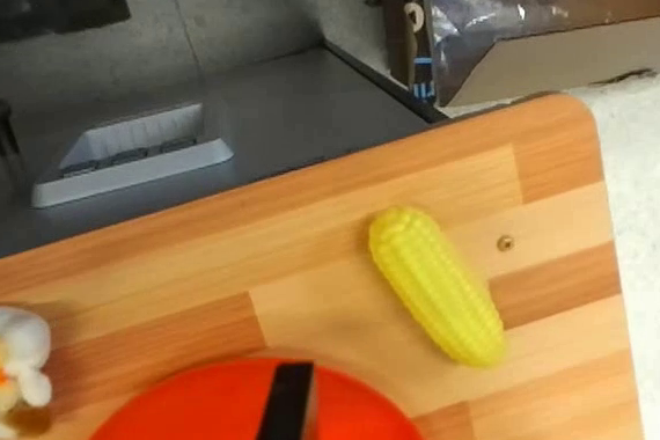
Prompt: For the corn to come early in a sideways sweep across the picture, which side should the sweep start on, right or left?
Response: right

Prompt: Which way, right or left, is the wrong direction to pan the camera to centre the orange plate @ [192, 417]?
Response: right

